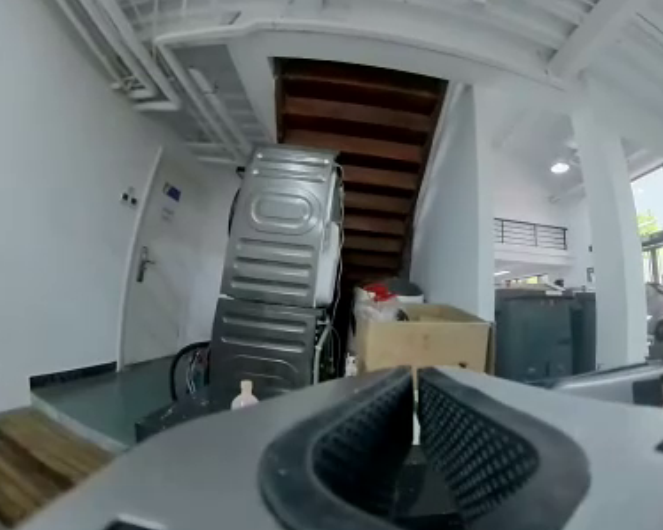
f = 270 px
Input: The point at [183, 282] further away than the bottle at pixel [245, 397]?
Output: yes
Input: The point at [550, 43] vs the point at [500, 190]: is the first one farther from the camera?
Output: no
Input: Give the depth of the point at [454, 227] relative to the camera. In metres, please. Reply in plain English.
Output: Roughly 1.63 metres.
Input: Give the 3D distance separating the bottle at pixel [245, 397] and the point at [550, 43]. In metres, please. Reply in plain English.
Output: Looks like 2.45 metres.
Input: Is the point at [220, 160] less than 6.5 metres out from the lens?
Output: yes
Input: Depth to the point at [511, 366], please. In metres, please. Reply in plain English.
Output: Close to 1.20 metres.
